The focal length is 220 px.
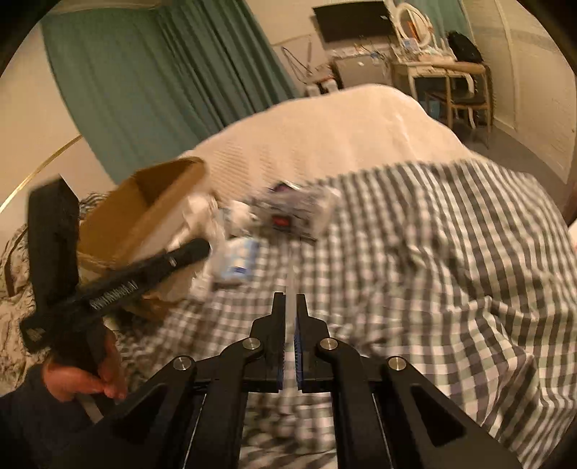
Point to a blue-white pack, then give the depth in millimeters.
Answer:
(238, 260), 295 millimeters

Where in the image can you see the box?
(144, 209)

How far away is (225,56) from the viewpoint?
154.6cm

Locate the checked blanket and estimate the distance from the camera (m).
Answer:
(451, 271), 0.168 m

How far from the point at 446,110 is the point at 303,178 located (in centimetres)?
152.8

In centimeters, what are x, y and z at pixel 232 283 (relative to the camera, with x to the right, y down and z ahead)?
(-7.5, 5.6, 29.1)

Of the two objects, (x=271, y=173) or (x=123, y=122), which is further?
(x=123, y=122)

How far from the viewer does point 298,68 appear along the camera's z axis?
5.332ft

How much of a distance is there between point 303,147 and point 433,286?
1.207 feet

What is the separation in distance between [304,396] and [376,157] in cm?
36.5

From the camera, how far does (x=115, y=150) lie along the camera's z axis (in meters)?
0.94

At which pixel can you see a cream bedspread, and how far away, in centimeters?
(343, 134), 42.1 centimeters

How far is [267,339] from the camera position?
86 mm

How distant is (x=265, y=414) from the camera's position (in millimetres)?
160

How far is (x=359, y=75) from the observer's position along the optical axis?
4.514 ft

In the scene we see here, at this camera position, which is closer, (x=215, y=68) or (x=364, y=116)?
(x=364, y=116)

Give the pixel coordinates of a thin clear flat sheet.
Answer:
[289, 285]

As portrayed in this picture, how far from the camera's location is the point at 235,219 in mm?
329

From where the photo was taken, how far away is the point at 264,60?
5.148 feet

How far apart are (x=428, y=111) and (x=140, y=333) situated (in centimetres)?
227.5

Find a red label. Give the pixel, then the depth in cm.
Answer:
(292, 213), 29.0 cm

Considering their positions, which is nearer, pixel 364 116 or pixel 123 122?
pixel 364 116

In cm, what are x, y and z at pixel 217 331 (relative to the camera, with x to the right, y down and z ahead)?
(-8.7, 11.1, 25.1)
